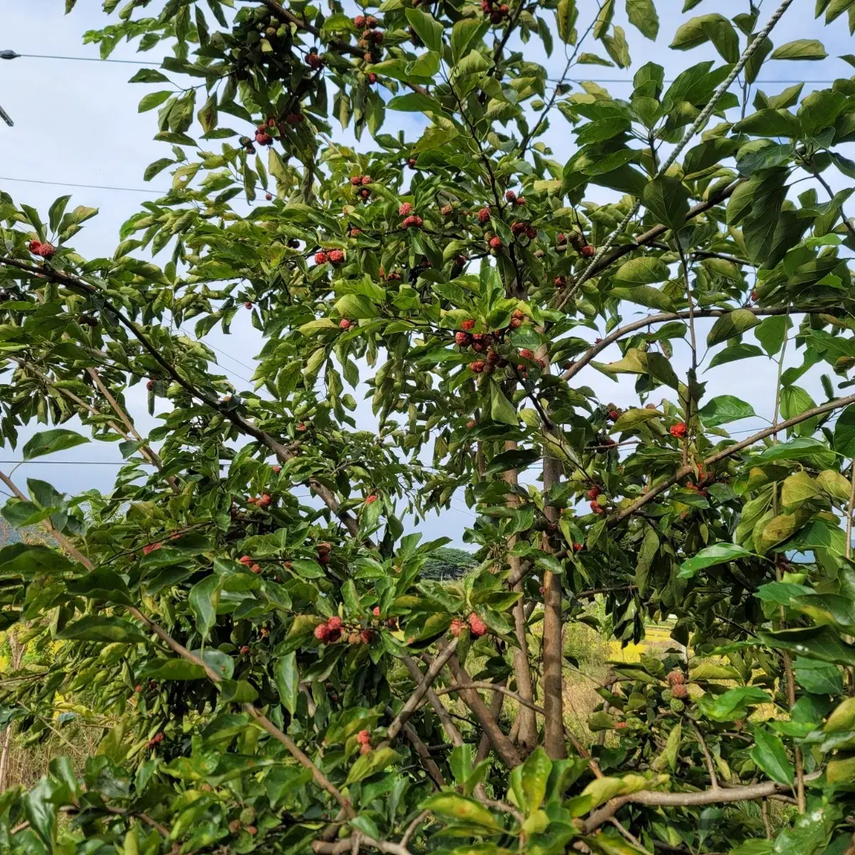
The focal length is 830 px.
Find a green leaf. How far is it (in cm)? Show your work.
Position in the image: (102, 630)
Endpoints: (57, 633), (144, 636)
Size in pixels = √((144 − 57)² + (636 − 633)²) = 87 px
Actual size ≈ 10.2 cm
Depth = focal length × actual size / size in pixels = 830 × 10.2 / 87 = 97.3 cm
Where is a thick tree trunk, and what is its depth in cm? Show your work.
Position in the image: (520, 631)
Endpoints: (509, 441), (527, 752)
Size in pixels = √((527 − 509)² + (752 − 441)²) = 312 px
Actual size ≈ 64.7 cm
Depth = focal length × actual size / size in pixels = 830 × 64.7 / 312 = 172.1 cm
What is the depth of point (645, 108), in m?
1.030
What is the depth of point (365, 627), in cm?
124.7
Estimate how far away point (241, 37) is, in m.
1.739
